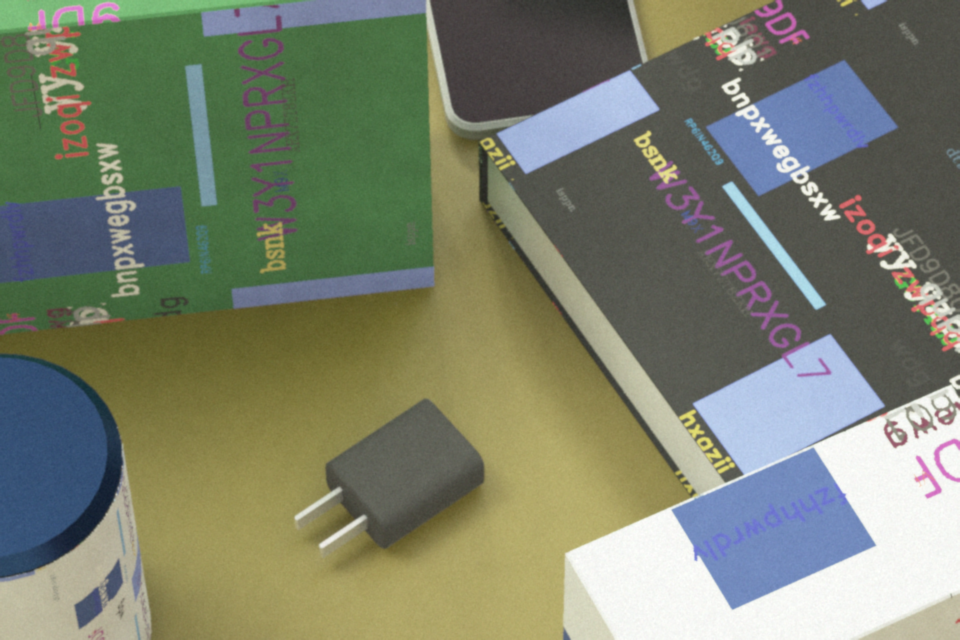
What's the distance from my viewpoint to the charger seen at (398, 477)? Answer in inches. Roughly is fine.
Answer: Approx. 46 in
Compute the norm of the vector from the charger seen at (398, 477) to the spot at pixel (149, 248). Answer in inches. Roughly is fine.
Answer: Approx. 4 in
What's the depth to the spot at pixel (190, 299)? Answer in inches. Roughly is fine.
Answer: Approx. 47 in
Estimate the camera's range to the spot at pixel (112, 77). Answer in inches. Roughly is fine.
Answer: Approx. 43 in
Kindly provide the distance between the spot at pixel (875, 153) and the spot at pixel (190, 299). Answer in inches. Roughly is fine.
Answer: Approx. 9 in
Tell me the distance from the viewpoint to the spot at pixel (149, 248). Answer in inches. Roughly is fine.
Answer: Approx. 46 in
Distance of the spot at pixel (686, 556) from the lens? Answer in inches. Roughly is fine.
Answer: Approx. 42 in
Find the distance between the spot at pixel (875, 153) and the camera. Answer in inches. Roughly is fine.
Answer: Approx. 47 in
